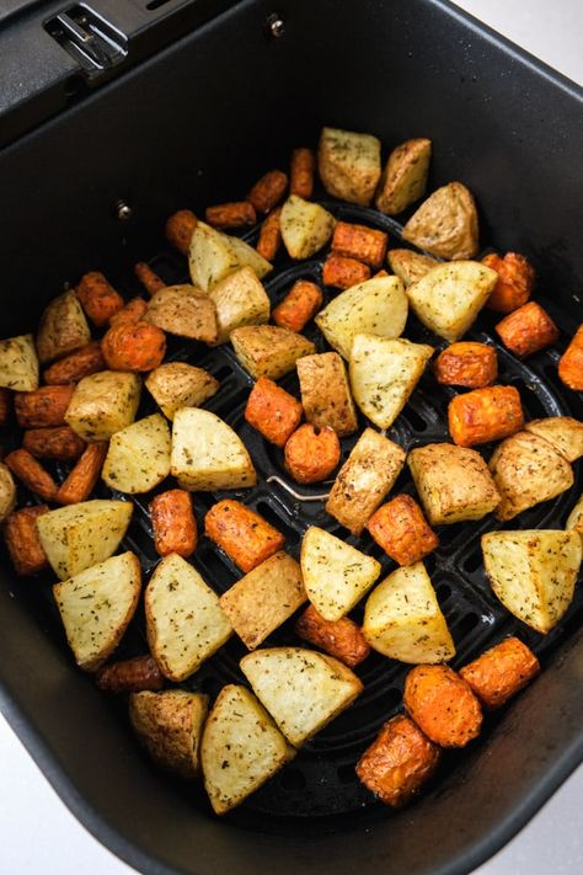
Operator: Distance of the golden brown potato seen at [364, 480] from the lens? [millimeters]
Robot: 469
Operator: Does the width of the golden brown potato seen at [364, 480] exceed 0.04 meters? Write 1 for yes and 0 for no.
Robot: 0
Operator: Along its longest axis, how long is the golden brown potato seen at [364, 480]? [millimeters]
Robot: 35
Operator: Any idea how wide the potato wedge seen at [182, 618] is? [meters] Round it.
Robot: 0.03
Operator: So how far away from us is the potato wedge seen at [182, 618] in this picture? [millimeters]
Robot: 456
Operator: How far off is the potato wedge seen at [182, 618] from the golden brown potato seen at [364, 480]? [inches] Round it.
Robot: 3
